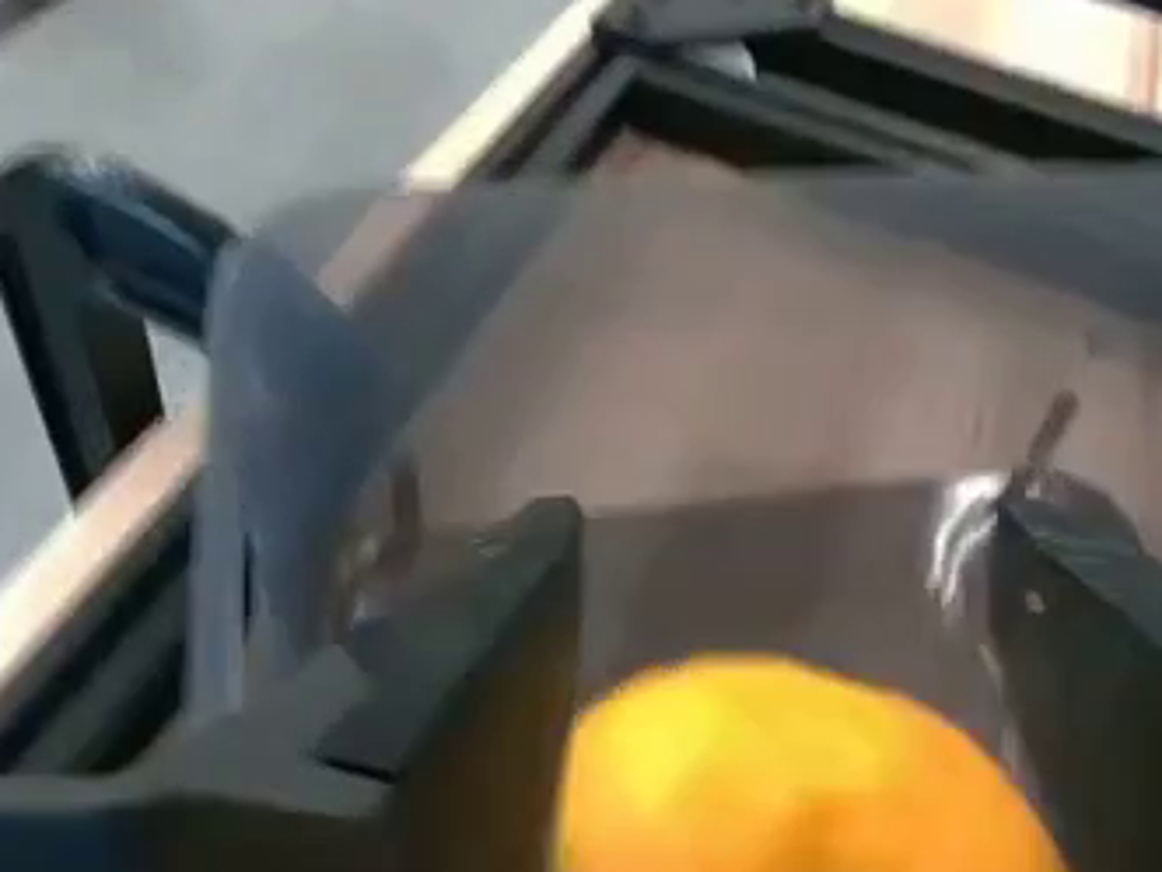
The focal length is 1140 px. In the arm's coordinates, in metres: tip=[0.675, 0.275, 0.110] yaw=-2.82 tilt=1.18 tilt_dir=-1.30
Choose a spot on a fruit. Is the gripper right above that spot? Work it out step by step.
Fruit: at (817, 814)
Where the gripper would land: (731, 800)
Offset right in the picture: about 0.012 m
Offset up in the picture: about 0.000 m
Picture right, in the arm's axes = (cos(yaw), sin(yaw)) = (cos(-2.82), sin(-2.82)) = (-0.949, -0.316)
Picture up, in the arm's axes = (-sin(yaw), cos(yaw)) = (0.316, -0.949)
Move = offset right * picture right + offset up * picture up = 0.012 * (-0.949, -0.316) + 0.000 * (0.316, -0.949) = (-0.011, -0.004) m
Goal = tip + move = (0.675, 0.275) + (-0.011, -0.004) = (0.664, 0.271) m
Length of the move = sqrt((-0.011)^2 + (-0.004)^2) = 0.012 m
Lined up (within 0.02 m)? 0.012 < 0.02, so yes
